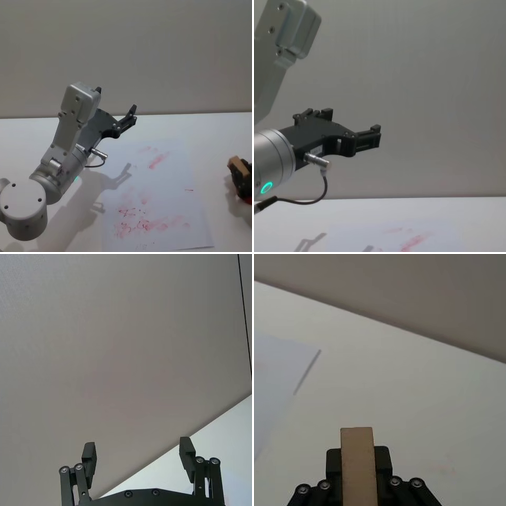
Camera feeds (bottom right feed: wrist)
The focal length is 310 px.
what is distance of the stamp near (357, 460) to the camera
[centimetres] 15.2 cm.
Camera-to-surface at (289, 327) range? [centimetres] 34.9 cm.
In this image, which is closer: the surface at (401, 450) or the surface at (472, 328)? The surface at (401, 450).
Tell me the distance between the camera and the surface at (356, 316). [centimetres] 39.9 cm.
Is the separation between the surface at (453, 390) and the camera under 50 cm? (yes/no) Yes.
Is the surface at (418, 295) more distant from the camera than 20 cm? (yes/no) Yes.
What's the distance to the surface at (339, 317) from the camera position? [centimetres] 38.4 cm.
